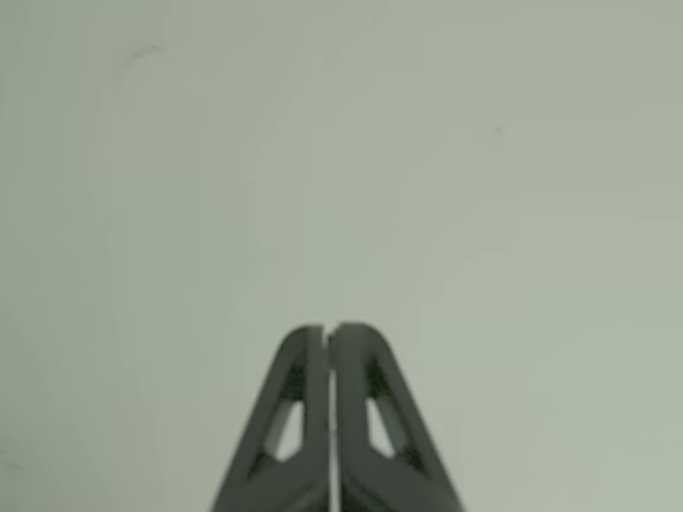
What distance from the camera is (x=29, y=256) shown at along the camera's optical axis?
2.060 ft

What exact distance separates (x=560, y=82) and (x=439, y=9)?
9.6 cm

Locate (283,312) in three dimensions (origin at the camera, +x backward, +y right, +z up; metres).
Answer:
(-0.653, -0.045, -0.045)

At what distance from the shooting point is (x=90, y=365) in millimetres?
680

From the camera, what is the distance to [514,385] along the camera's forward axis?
69.2 centimetres

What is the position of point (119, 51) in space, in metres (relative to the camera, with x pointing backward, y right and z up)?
(-0.550, -0.147, 0.136)

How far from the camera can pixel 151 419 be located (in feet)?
2.332

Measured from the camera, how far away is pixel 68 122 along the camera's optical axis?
574 millimetres

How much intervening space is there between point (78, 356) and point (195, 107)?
0.244 m

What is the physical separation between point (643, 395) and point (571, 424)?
63mm

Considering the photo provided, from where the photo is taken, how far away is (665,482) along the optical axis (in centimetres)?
74.3

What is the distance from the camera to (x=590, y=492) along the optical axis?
0.750 metres

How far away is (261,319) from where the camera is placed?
657 millimetres

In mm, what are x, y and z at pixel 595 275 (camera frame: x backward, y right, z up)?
(-639, 194, -15)

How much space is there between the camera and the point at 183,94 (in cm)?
56.5

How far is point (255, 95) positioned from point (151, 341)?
0.226 m
